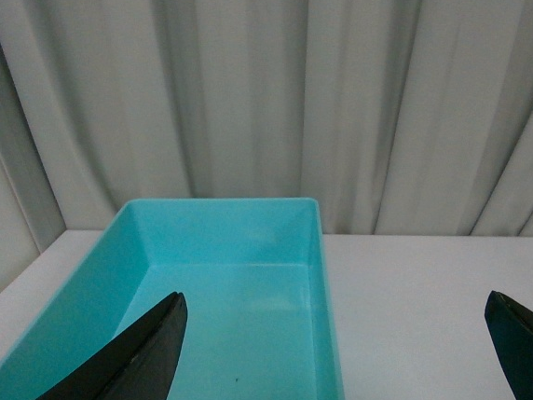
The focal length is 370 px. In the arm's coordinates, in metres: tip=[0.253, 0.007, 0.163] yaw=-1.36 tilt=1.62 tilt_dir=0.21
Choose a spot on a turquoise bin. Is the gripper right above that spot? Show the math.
Turquoise bin: pixel (321, 268)
Going straight down, the gripper lands: below the image
Offset right in the image: about 0.019 m
Offset up in the image: about 0.217 m
Image right, in the arm's axes = (cos(yaw), sin(yaw)) = (cos(-1.36), sin(-1.36)) = (0.209, -0.978)
Image up, in the arm's axes = (-sin(yaw), cos(yaw)) = (0.978, 0.209)
Move = offset right * image right + offset up * image up = 0.019 * (0.209, -0.978) + 0.217 * (0.978, 0.209) = (0.216, 0.027) m
Goal = tip + move = (0.253, 0.007) + (0.216, 0.027) = (0.469, 0.034) m
Length of the move = sqrt(0.216^2 + 0.027^2) = 0.218 m
Lined up (within 0.02 m)? 0.218 >= 0.02, so no
